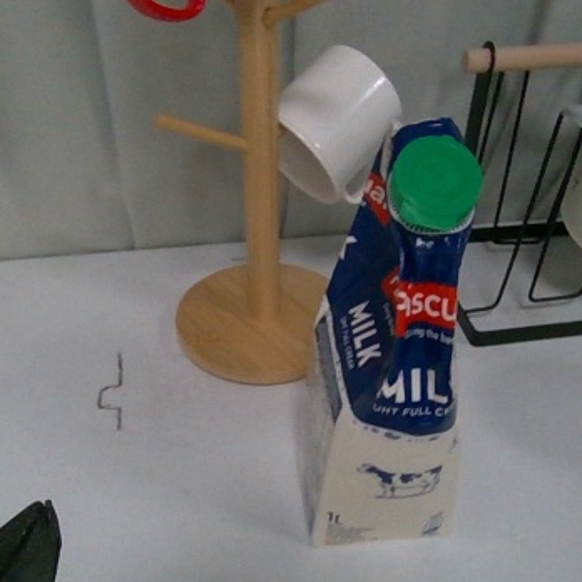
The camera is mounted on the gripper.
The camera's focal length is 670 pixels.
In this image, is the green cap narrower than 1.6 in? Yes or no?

yes

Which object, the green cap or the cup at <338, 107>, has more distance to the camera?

the cup

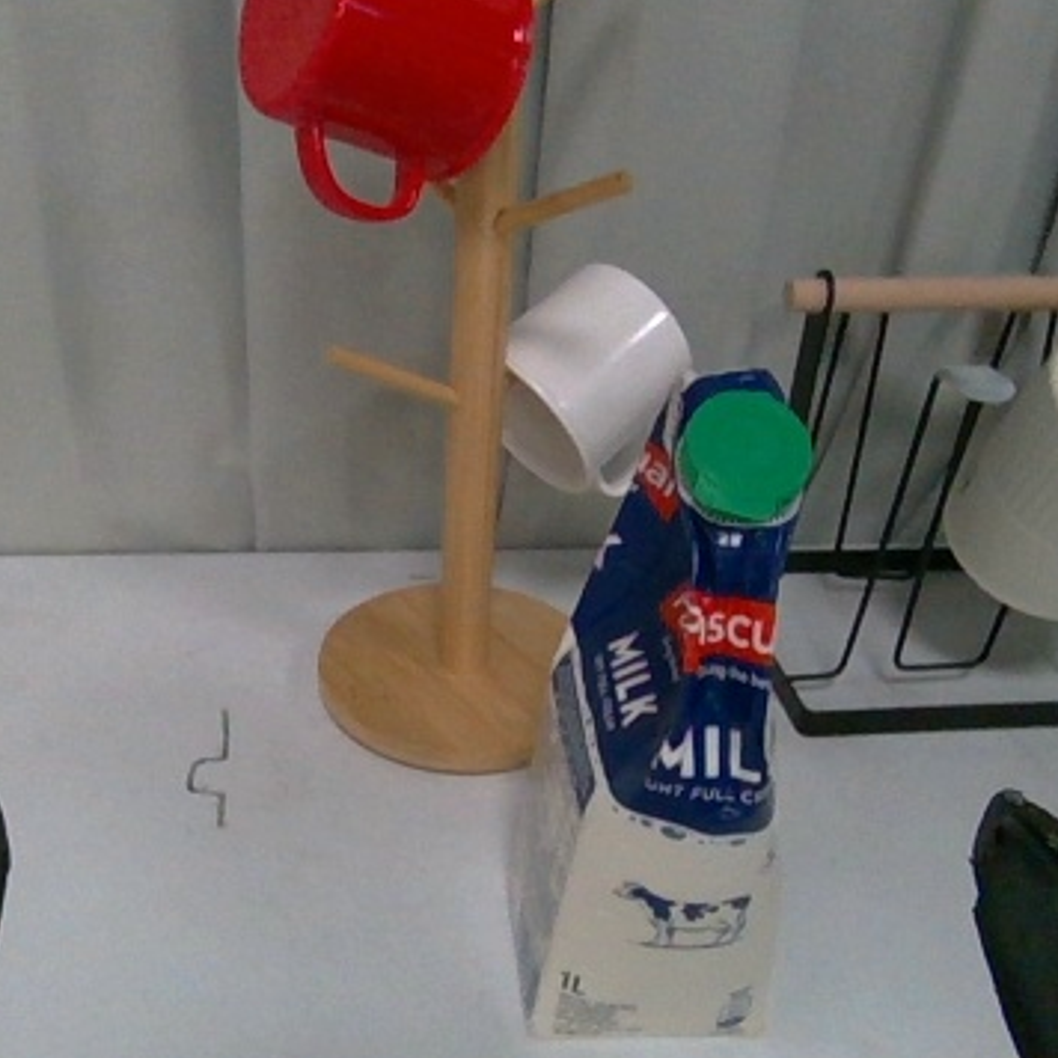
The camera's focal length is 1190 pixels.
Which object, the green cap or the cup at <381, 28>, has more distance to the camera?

the cup

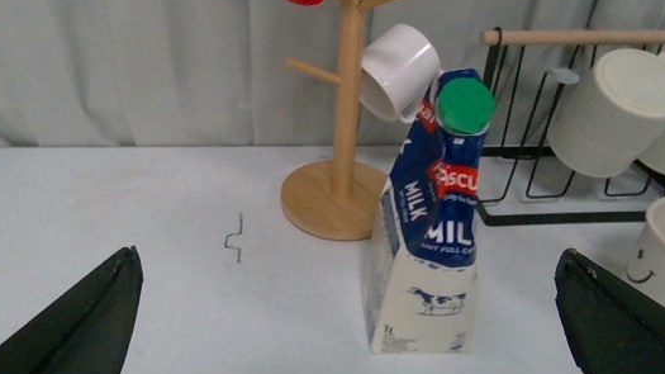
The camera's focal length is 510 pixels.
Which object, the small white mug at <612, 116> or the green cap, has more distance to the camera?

the small white mug

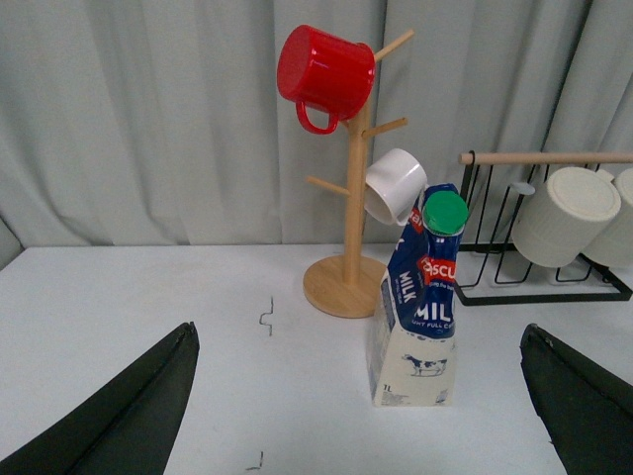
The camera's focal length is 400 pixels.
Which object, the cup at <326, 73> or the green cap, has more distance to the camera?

the cup

